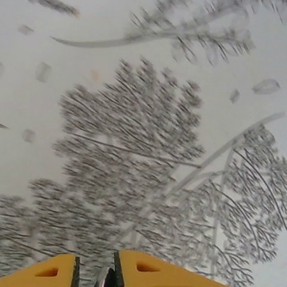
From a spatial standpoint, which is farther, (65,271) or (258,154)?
(258,154)

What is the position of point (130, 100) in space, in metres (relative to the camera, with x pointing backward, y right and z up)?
(-0.114, -0.004, 0.015)

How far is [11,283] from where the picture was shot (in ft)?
0.227

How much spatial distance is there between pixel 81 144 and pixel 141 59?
35 millimetres

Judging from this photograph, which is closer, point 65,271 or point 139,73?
point 65,271

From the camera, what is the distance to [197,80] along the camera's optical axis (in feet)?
0.387

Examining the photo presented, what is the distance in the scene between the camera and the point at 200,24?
117 millimetres

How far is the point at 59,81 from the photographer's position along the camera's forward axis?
110 millimetres

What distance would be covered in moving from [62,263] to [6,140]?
0.157 feet

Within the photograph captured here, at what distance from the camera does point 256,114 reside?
122 mm

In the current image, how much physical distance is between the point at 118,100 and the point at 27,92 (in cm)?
3.0

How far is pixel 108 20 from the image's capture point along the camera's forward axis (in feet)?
0.365

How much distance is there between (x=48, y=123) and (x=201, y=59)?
2.17 inches

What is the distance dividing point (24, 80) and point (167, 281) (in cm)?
7.5

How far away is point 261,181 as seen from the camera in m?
0.124

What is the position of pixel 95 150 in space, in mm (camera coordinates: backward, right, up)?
(-113, -16, -2)

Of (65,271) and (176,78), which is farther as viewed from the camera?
(176,78)

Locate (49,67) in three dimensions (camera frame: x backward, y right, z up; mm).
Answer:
(-109, -31, 25)

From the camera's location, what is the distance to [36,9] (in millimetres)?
107

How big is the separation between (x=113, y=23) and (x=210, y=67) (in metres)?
0.035

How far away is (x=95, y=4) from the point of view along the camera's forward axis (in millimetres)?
110
